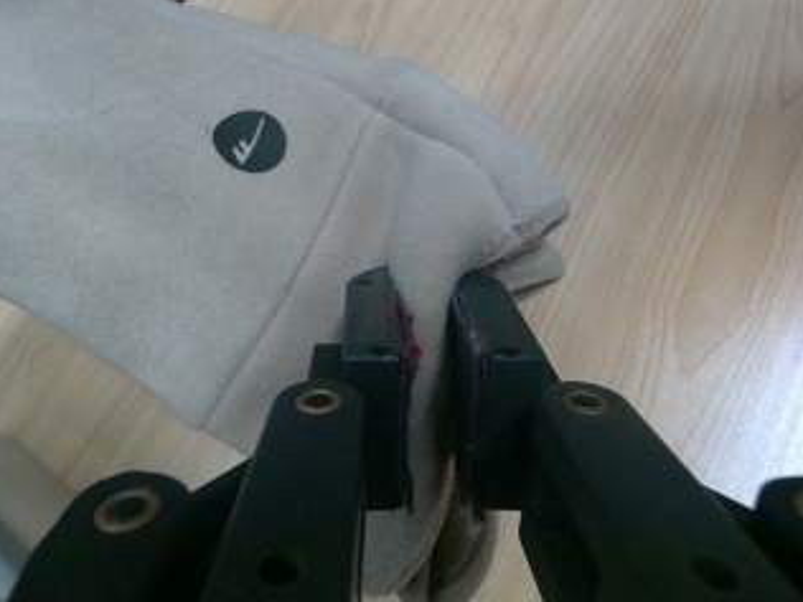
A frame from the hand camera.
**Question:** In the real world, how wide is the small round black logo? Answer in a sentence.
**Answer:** Side to side, the width of the small round black logo is about 18 mm.

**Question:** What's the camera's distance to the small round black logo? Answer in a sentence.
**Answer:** The small round black logo lies at roughly 138 mm from the camera.

